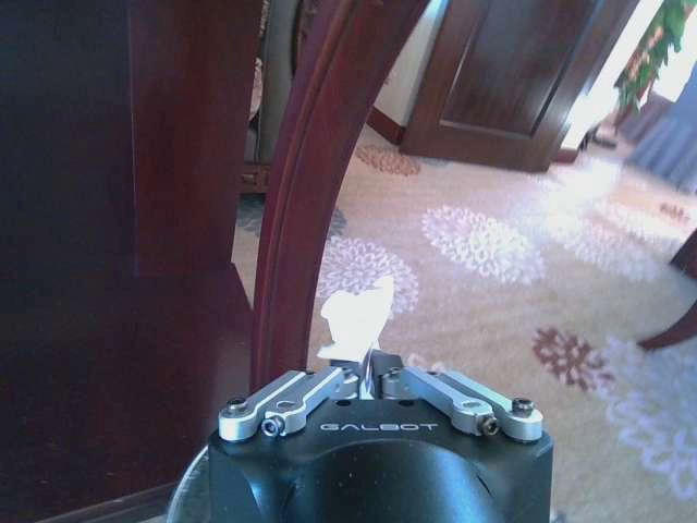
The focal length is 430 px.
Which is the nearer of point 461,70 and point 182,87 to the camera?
point 182,87

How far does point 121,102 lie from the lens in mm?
622

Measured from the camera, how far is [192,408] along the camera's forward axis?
0.632m

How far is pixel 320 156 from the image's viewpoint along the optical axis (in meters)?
0.404

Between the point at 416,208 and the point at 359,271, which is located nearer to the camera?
the point at 359,271

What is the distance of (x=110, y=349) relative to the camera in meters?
0.668

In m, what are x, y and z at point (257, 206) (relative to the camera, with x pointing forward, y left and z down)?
(1.244, 0.252, -0.169)

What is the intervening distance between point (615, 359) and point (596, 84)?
165.7 cm

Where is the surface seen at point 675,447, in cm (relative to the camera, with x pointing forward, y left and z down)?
(91.6, -71.9, 39.7)

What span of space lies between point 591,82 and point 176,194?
2027 millimetres

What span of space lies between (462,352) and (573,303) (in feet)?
1.731

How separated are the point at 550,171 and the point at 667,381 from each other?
1509 millimetres

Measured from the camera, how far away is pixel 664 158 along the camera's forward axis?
282.7 centimetres

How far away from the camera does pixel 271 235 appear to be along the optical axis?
45.6 centimetres

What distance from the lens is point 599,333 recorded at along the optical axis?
118.8 centimetres

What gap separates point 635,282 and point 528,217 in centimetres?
44.6

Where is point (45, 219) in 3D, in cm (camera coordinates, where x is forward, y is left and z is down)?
(66.5, 47.0, -7.1)

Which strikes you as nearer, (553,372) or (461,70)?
(553,372)

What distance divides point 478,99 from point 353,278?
48.53 inches

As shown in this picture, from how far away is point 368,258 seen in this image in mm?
1200

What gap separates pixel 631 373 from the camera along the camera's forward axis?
1083mm

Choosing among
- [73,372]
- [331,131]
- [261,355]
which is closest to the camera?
[331,131]

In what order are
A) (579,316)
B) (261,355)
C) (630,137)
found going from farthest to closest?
(630,137), (579,316), (261,355)
